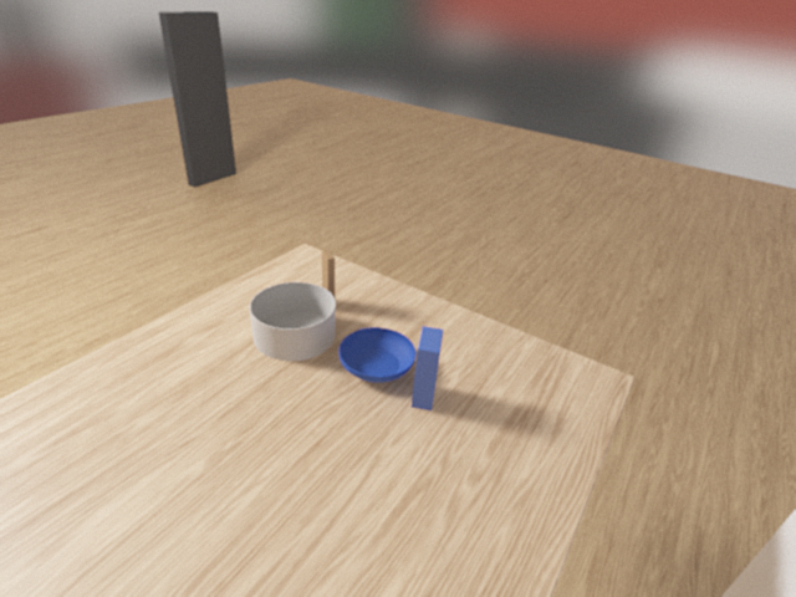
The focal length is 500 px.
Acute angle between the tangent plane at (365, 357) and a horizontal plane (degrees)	2
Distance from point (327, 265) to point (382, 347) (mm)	139
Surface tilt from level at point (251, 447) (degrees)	0
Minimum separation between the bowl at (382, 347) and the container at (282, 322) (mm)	23
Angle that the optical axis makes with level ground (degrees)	33
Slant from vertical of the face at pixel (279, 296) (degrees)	0
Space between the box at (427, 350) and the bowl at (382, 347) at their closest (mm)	9
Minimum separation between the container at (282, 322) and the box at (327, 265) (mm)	18
